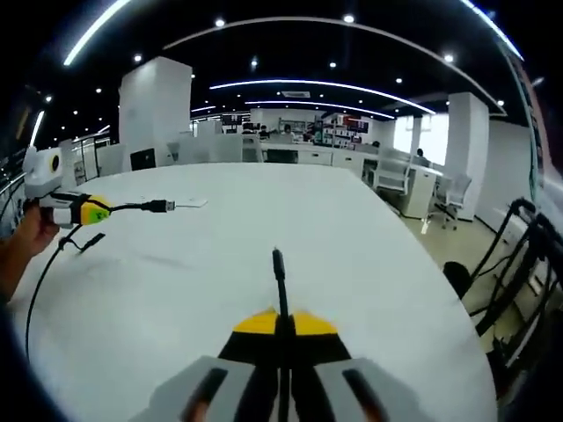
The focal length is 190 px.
1. How far does the spot at column 292, row 90 lie from the point of view of this shot (centimetres)?
I'd estimate 496.8 cm.
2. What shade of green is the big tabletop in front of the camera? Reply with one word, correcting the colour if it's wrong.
White
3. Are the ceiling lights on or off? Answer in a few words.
They are on
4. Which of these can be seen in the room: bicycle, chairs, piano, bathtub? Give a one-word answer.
Chairs
5. Is the point at column 189, row 203 in front of the USB plug at column 163, row 207, as seen from the camera? (yes/no)
No
6. For the spot at column 174, row 127 and the spot at column 157, row 229, whose distance to the camera is larger?
The spot at column 174, row 127 is farther.
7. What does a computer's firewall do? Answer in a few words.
Filters network traffic
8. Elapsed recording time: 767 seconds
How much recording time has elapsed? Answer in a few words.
767 seconds
